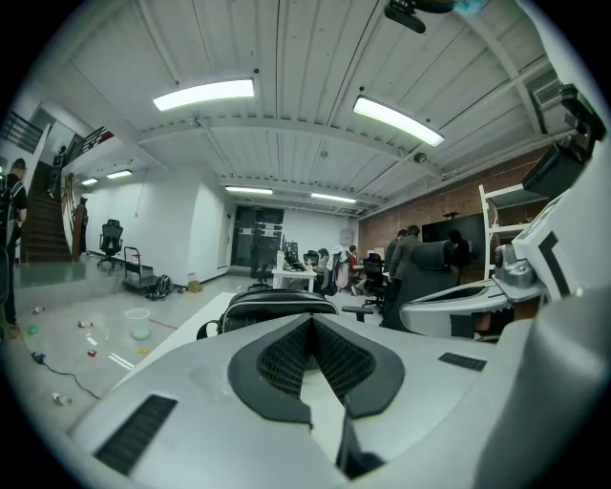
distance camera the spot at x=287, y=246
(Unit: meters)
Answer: Roughly 2.039 meters.
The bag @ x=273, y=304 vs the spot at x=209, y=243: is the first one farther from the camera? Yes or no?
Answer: No.
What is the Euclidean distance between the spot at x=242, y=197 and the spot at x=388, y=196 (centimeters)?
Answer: Roughly 469.3 centimeters.
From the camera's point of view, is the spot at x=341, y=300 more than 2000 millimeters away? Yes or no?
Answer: Yes.
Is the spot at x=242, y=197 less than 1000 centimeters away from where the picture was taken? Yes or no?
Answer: Yes.
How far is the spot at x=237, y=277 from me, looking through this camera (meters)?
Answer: Roughly 4.350 meters.
